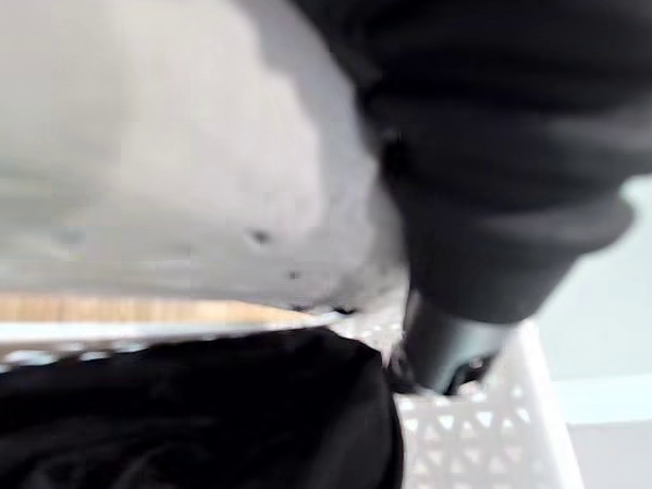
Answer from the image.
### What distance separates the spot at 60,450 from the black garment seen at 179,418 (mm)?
31 millimeters.

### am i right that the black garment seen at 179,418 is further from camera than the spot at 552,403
No.

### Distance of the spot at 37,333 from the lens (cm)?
12.8 centimeters.

